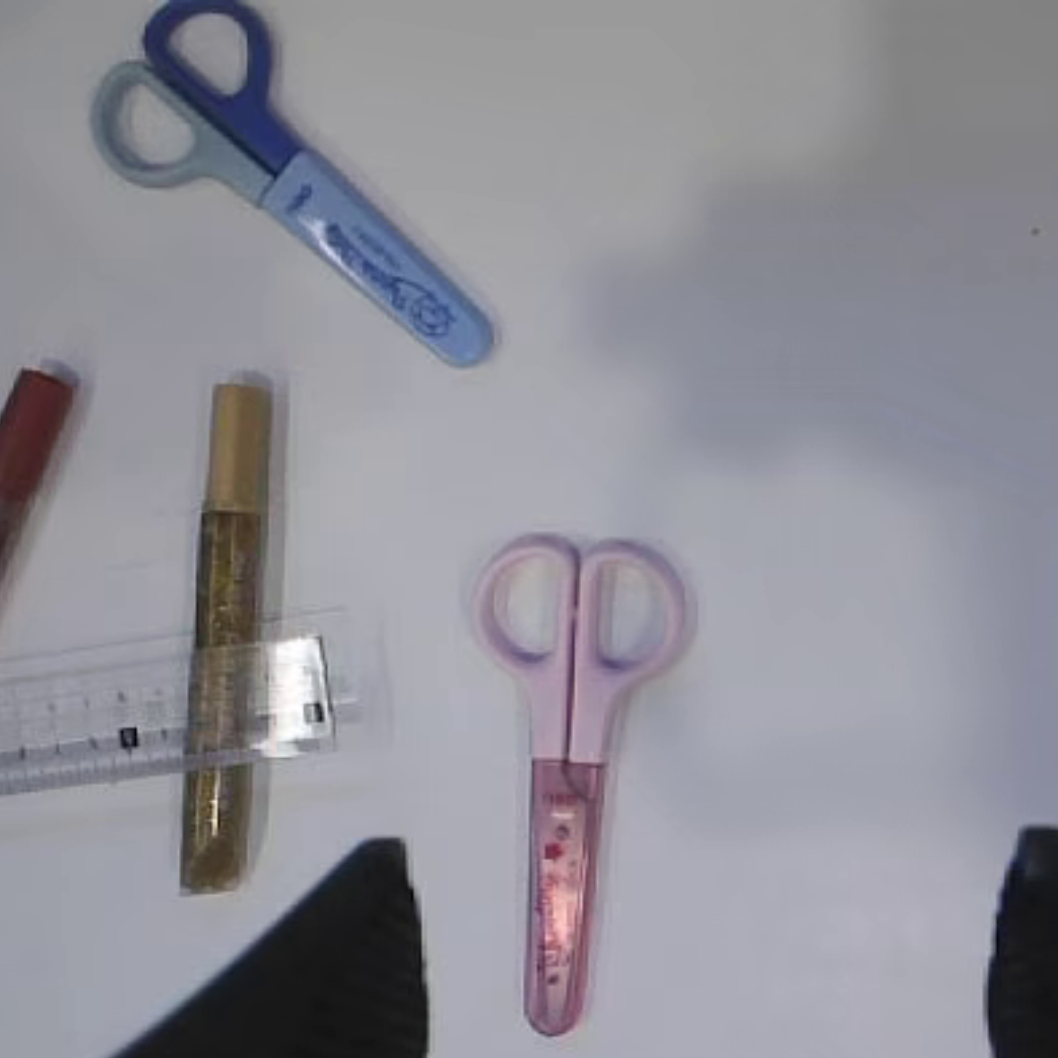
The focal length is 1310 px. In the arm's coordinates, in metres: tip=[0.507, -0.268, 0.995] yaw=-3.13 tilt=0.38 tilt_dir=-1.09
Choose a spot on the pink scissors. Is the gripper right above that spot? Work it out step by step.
Pink scissors: at (567, 755)
Where the gripper would land: (832, 622)
Offset right in the image ~ -0.066 m
Offset up in the image ~ -0.033 m
Image right, in the arm's axes = (cos(yaw), sin(yaw)) = (cos(-3.13), sin(-3.13)) = (-1.000, -0.012)
Image up, in the arm's axes = (-sin(yaw), cos(yaw)) = (0.012, -1.000)
Move = offset right * image right + offset up * image up = -0.066 * (-1.000, -0.012) + (-0.033) * (0.012, -1.000) = (0.066, 0.034) m
Goal = tip + move = (0.507, -0.268) + (0.066, 0.034) = (0.573, -0.234) m
Length of the move = sqrt(0.066**2 + 0.034**2) = 0.074 m
Lined up (within 0.02 m)? 0.074 >= 0.02, so no
